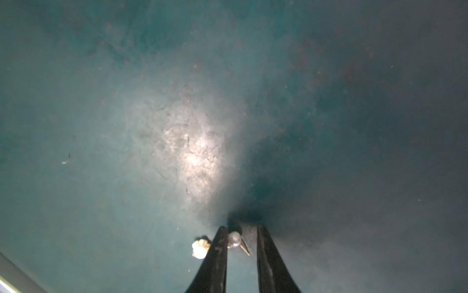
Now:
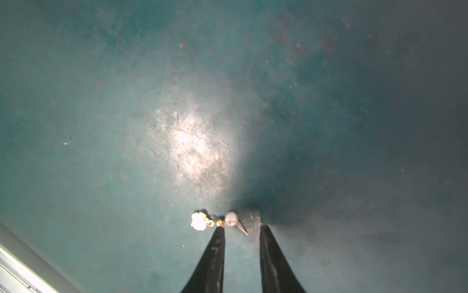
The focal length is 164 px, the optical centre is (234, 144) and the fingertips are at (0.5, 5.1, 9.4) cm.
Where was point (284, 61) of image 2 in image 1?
[303, 87]
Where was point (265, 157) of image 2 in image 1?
[279, 183]
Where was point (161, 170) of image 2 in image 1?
[169, 192]
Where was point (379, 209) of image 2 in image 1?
[392, 237]
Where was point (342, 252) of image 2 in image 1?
[353, 279]
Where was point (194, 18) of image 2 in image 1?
[210, 38]
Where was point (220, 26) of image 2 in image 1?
[237, 48]
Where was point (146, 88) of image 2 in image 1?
[154, 108]
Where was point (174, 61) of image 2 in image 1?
[187, 82]
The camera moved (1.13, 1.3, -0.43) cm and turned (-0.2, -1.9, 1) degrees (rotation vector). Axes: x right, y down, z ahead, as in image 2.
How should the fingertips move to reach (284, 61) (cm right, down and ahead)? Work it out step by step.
Same point in image 1: (303, 87)
Lens distortion: small
Without the rotation = (303, 87) rotated by (0.2, 1.9, -1) degrees = (309, 84)
Parallax in x = 309 - 284 = 25 px
Pixels from centre = 309 - 234 = 75 px
Depth = (focal length · move right - pixels from centre · move ahead) / parallax = (164 · 1.13 - 75 · (-0.43)) / 25 = (185.32 - (-32.25)) / 25 = 217.57 / 25 = 8.7 cm
Right of the camera ≈ 2.6 cm
Down from the camera ≈ -4.1 cm
Offset = (right, down, depth) - fingertips = (2.6, -4.1, 8.7) - (0.5, 5.1, 9.4) = (2.1, -9.2, -0.7) cm
Between the fingers? no
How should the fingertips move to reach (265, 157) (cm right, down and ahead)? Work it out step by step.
Same point in image 1: (279, 183)
Lens distortion: small
Without the rotation = (279, 183) rotated by (0.2, 1.9, -1) degrees = (286, 182)
Parallax in y = 182 - 157 = 25 px
Pixels from centre = 182 - 144 = 38 px
Depth = (focal length · move down - pixels from centre · move ahead) / parallax = (164 · 1.3 - 38 · (-0.43)) / 25 = (213.2 - (-16.34)) / 25 = 229.54 / 25 = 9.2 cm
Right of the camera = (x - centre x) · depth / focal length = (265 - 234) · 9.2 / 164 = 1.7 cm
Down from the camera = (y - centre y) · depth / focal length = (157 - 144) · 9.2 / 164 = 0.7 cm
Offset = (right, down, depth) - fingertips = (1.7, 0.7, 9.2) - (0.5, 5.1, 9.4) = (1.2, -4.4, -0.2) cm
Between the fingers? no
